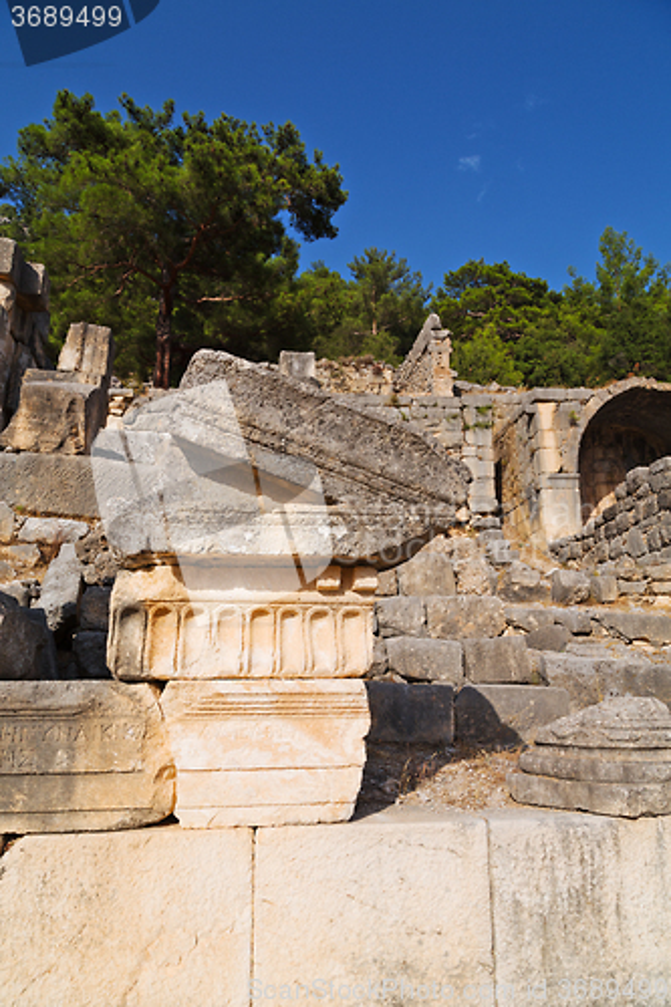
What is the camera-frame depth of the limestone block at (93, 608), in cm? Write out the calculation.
Opposite edges: (96, 585), (92, 630)
True size parallel to the image plane ≈ 24.7 cm
Apparent size = √((96 − 92)² + (630 − 585)²) = 45 px
Focal length ≈ 650 px
Depth = focal length × true size / apparent size = 650 × 24.7 / 45 = 356.8 cm
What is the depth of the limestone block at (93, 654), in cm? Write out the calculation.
Opposite edges: (91, 630), (91, 678)
True size parallel to the image plane ≈ 25.3 cm
Apparent size = 678 − 630 = 48 px
Depth = focal length × true size / apparent size = 650 × 25.3 / 48 = 342.6 cm
